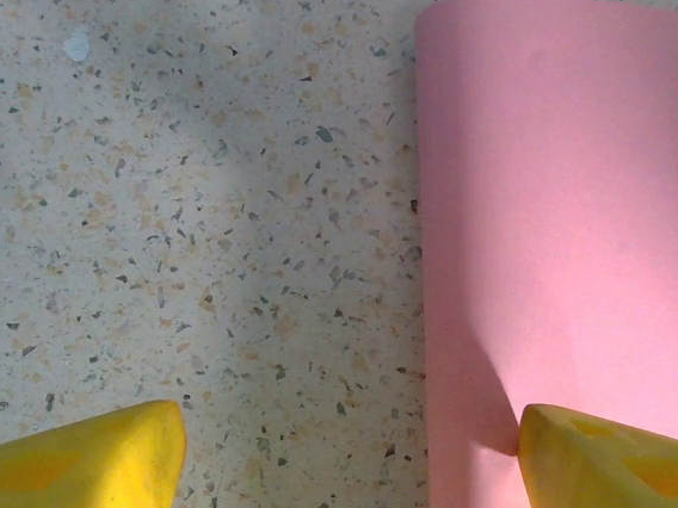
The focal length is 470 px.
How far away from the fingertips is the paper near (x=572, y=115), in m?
0.083m
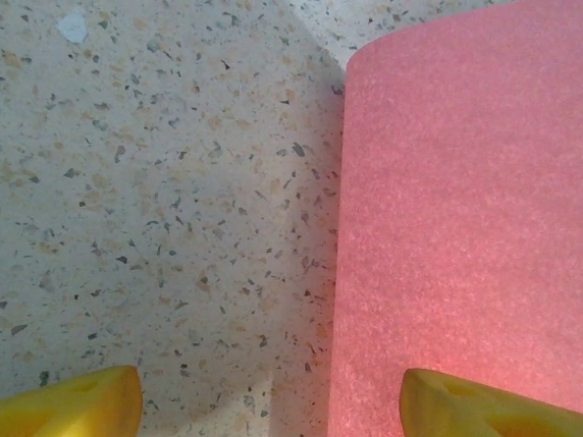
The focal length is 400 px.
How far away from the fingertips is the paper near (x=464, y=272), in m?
0.053m
